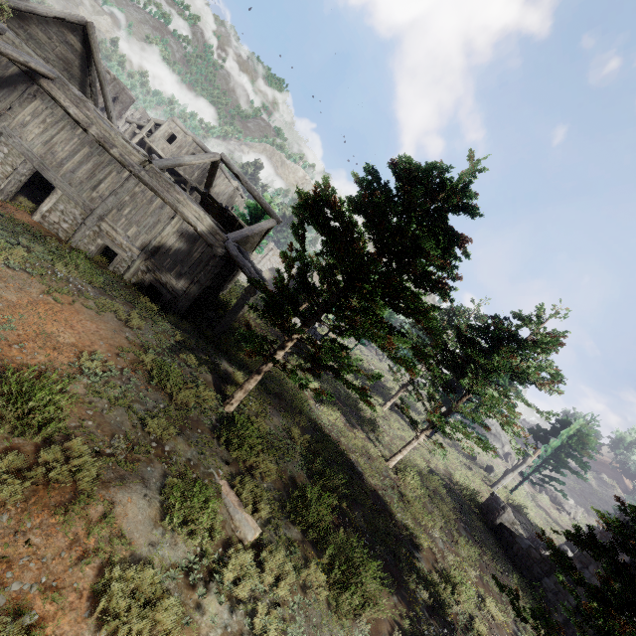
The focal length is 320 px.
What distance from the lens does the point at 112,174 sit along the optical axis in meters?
13.4

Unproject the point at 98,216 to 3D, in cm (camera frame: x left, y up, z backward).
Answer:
(914, 425, -1326)

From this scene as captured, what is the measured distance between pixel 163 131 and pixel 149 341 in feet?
82.2

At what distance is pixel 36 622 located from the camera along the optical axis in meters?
3.72

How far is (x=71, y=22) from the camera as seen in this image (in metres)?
16.1

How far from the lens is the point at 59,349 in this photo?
7621 millimetres

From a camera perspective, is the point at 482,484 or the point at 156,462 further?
the point at 482,484

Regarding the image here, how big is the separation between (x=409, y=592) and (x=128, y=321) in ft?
38.9

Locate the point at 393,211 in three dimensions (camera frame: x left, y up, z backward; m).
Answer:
(-1.96, 2.79, -8.30)

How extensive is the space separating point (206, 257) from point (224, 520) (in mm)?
10474

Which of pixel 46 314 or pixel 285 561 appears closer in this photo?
pixel 285 561

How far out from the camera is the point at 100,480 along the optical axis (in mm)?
5527

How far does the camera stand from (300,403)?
14.7 meters

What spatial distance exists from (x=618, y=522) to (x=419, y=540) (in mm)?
6455

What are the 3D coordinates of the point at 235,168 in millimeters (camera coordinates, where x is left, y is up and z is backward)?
(4746, 8554, -18188)

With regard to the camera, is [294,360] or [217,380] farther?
[294,360]

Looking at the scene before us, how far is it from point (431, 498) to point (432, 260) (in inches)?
571

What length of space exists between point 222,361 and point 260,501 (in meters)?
6.12

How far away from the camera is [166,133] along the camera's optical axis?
27.3 metres

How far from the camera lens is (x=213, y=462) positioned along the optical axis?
26.0ft

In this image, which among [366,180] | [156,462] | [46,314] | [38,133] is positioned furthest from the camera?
[38,133]

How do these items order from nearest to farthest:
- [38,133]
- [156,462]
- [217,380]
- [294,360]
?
[156,462] < [217,380] < [38,133] < [294,360]

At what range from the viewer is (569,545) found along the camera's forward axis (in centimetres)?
2136
